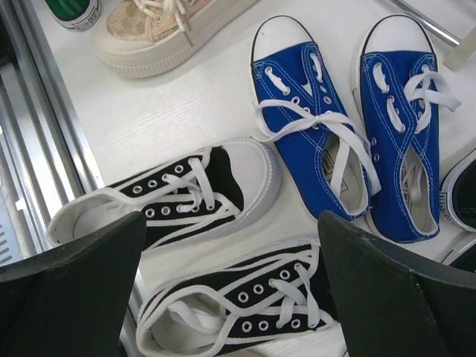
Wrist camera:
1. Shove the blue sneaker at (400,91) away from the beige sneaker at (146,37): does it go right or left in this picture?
Right.
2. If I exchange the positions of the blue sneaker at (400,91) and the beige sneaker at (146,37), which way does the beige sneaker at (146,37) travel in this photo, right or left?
Right.
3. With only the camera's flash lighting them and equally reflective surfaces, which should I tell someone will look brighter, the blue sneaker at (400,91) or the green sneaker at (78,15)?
The blue sneaker.
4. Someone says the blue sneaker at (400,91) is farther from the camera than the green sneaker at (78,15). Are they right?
No.
